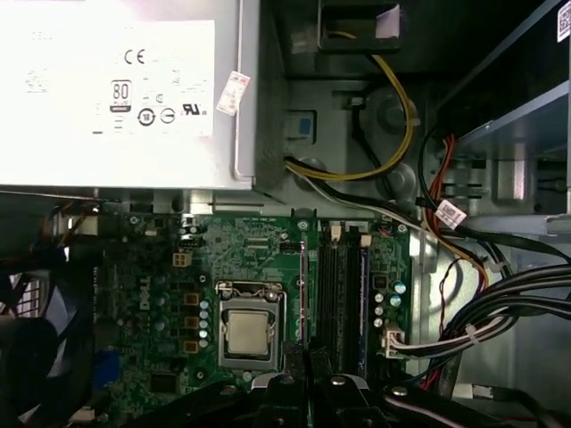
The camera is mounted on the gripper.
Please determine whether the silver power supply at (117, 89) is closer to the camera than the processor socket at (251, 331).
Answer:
yes
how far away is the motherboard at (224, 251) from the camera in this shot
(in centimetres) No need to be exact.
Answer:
27 cm
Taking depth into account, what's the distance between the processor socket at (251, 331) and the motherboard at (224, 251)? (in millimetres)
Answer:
63 mm
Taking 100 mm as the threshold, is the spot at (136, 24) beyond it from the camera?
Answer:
yes
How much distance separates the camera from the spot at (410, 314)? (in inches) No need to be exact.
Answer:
11 in
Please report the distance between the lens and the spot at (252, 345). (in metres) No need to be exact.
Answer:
0.26 m
